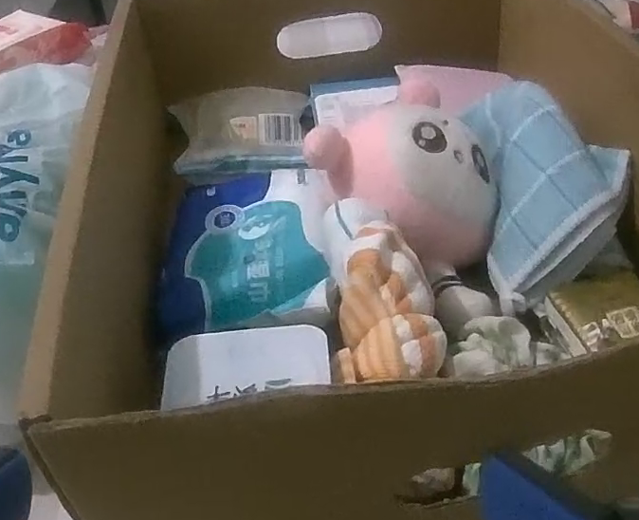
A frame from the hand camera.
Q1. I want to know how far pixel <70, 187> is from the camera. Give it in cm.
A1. Pixel <70, 187> sits about 28.5 cm away.

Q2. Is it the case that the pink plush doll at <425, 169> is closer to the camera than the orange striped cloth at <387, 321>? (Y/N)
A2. N

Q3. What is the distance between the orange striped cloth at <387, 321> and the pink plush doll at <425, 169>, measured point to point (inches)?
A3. I'd say 3.7 in.

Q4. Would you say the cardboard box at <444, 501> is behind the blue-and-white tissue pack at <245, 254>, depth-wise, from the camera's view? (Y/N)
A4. N

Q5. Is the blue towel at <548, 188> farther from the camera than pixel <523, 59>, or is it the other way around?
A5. Pixel <523, 59>.

